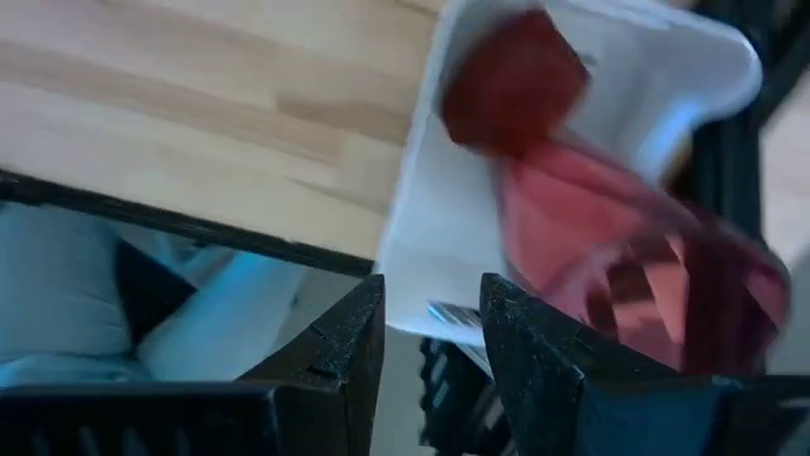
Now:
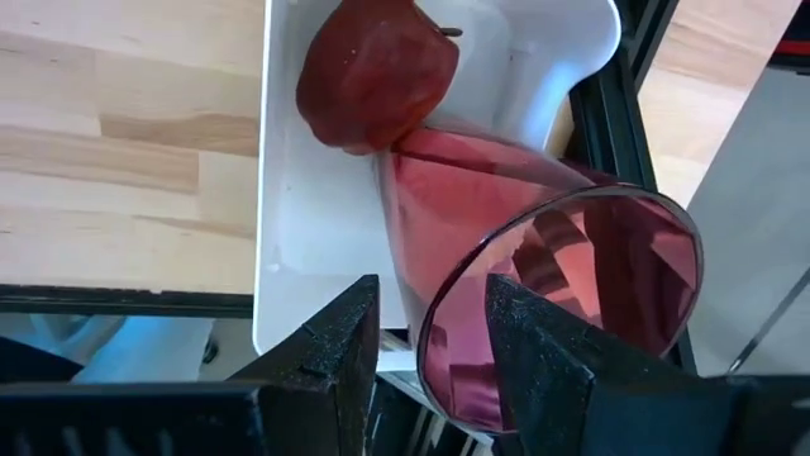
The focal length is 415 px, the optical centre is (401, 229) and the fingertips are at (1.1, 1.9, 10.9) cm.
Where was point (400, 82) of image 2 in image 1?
[534, 100]
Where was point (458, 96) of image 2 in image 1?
[580, 117]
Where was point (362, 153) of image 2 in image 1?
[490, 158]
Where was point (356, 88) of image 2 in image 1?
[495, 100]
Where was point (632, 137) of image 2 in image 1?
[745, 183]
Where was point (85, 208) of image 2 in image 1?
[250, 165]
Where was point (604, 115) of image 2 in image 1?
[721, 158]
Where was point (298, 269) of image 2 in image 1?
[409, 245]
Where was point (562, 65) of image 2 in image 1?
[685, 102]
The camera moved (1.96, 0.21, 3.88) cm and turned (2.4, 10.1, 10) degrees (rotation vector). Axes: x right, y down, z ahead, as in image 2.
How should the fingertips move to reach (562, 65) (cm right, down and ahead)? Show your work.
In image 1: (685, 102)
Lens distortion: small
Without the rotation = (685, 102) rotated by (-2.4, -10.1, -10) degrees = (564, 95)
Shift in y = 95 − 65 = 30 px
Pixels from centre = 95 − 229 = -134 px
Depth = (focal length × move down − pixels from centre × move ahead) ÷ shift = (415 × 0.21 − (-134) × 3.88) ÷ 30 = (87.15 − (-519.92)) ÷ 30 = 607.07 ÷ 30 = 20.2 cm
Right of the camera = (x − centre x) × depth ÷ focal length = (562 − 401) × 20.2 ÷ 415 = 7.8 cm
Down from the camera = (y − centre y) × depth ÷ focal length = (65 − 229) × 20.2 ÷ 415 = -8.0 cm
From the fingertips = (right, down, depth) − fingertips = (7.8, -8.0, 20.2) − (1.1, 1.9, 10.9) = (6.7, -9.9, 9.3) cm
Is that point where the fingertips would close? no
